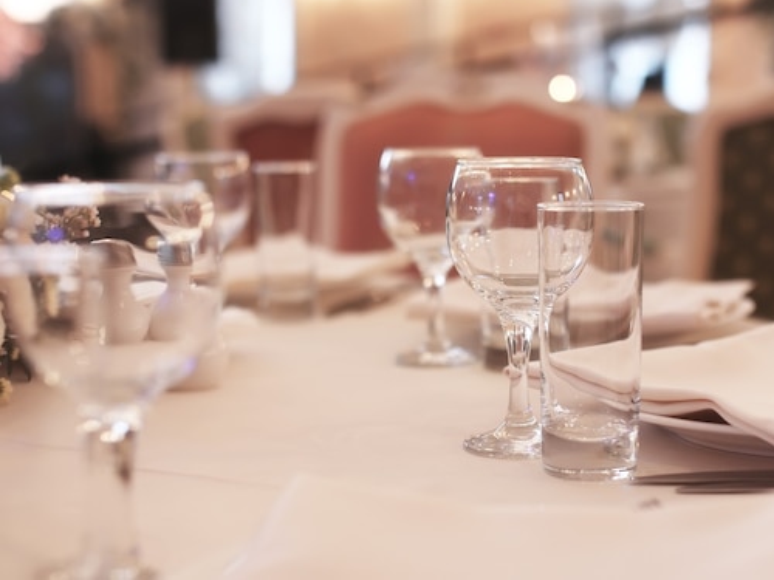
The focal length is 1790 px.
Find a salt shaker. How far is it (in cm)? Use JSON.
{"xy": [178, 316], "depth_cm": 88.6}
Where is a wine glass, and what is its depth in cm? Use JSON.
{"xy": [510, 266], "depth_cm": 109.9}
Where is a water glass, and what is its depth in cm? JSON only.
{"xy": [592, 342], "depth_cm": 104.3}
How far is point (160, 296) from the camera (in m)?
0.895
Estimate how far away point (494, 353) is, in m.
1.328
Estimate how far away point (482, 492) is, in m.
1.013
